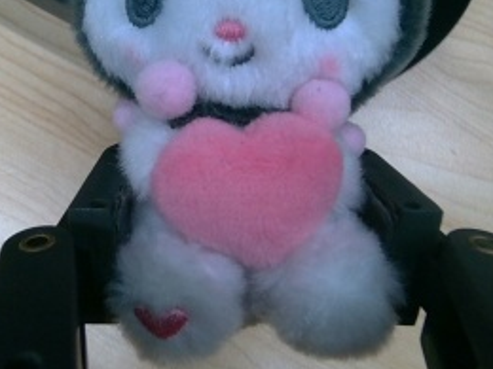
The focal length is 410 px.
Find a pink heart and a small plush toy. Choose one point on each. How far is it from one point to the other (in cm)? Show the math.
Pink heart: at (245, 182), depth ≈ 5.6 cm
Small plush toy: at (249, 27), depth ≈ 5.9 cm
Gap in the image plane ≈ 2.2 cm
Depth gap = 5.9 - 5.6 = 0.3 cm
Straight-line distance = sqrt(gap in the image plane^2 + depth gap^2) = sqrt(2.2^2 + 0.3^2) = 2.2 cm
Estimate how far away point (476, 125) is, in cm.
18.5
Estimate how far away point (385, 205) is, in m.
0.077
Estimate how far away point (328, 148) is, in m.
0.060
